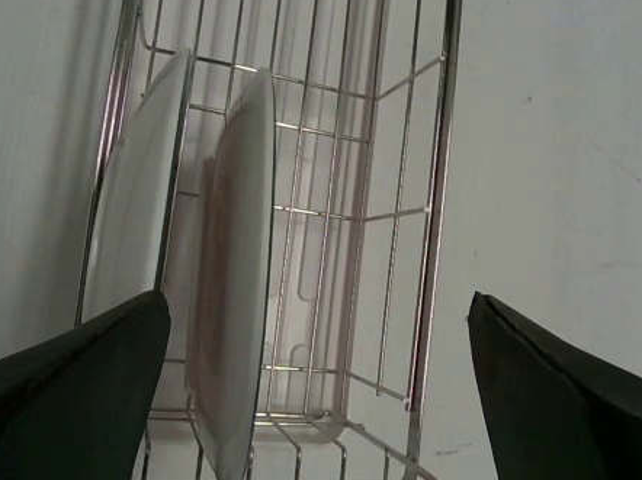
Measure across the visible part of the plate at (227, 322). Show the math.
Physical size ≈ 15.2 cm
Edge pixels: (214, 470), (245, 87)
Apparent size = √((245 - 214)² + (470 - 87)²) = 384 px
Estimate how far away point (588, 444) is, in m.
0.081
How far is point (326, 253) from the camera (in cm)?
43.3
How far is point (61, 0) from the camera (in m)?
0.385
